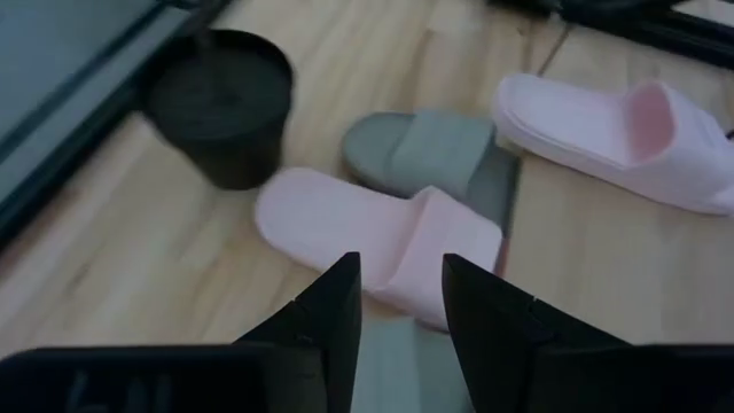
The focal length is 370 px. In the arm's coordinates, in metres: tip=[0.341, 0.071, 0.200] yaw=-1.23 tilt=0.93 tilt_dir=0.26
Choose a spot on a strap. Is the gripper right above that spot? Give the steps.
Strap: at (442, 147)
Where the gripper would land: (353, 384)
Offset right in the picture ≈ 0.070 m
Offset up in the picture ≈ 0.185 m
Picture right, in the arm's axes = (cos(yaw), sin(yaw)) = (cos(-1.23), sin(-1.23)) = (0.334, -0.942)
Picture up, in the arm's axes = (-sin(yaw), cos(yaw)) = (0.942, 0.334)
Move = offset right × picture right + offset up × picture up = 0.070 × (0.334, -0.942) + 0.185 × (0.942, 0.334) = (0.198, -0.004) m
Goal = tip + move = (0.341, 0.071) + (0.198, -0.004) = (0.539, 0.067) m
Length of the move = √(0.198² + (-0.004)²) = 0.198 m
Lined up (within 0.02 m)? 0.198 ≥ 0.02, so no
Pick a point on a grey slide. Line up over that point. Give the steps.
Grey slide: at (408, 150)
Where the gripper would land: (353, 384)
Offset right in the picture ≈ 0.041 m
Offset up in the picture ≈ 0.184 m
Picture right, in the arm's axes = (cos(yaw), sin(yaw)) = (cos(-1.23), sin(-1.23)) = (0.334, -0.942)
Picture up, in the arm's axes = (-sin(yaw), cos(yaw)) = (0.942, 0.334)
Move = offset right × picture right + offset up × picture up = 0.041 × (0.334, -0.942) + 0.184 × (0.942, 0.334) = (0.187, 0.023) m
Goal = tip + move = (0.341, 0.071) + (0.187, 0.023) = (0.528, 0.094) m
Length of the move = √(0.187² + 0.023²) = 0.188 m
Lined up before moving (within 0.02 m)? 0.188 ≥ 0.02, so no
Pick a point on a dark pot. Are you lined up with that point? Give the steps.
Dark pot: at (215, 98)
Where the gripper would land: (353, 384)
Offset right in the picture ≈ -0.123 m
Offset up in the picture ≈ 0.193 m
Picture right, in the arm's axes = (cos(yaw), sin(yaw)) = (cos(-1.23), sin(-1.23)) = (0.334, -0.942)
Picture up, in the arm's axes = (-sin(yaw), cos(yaw)) = (0.942, 0.334)
Move = offset right × picture right + offset up × picture up = -0.123 × (0.334, -0.942) + 0.193 × (0.942, 0.334) = (0.141, 0.180) m
Goal = tip + move = (0.341, 0.071) + (0.141, 0.180) = (0.482, 0.251) m
Length of the move = √(0.141² + 0.180²) = 0.229 m
Lined up (within 0.02 m)? 0.229 ≥ 0.02, so no
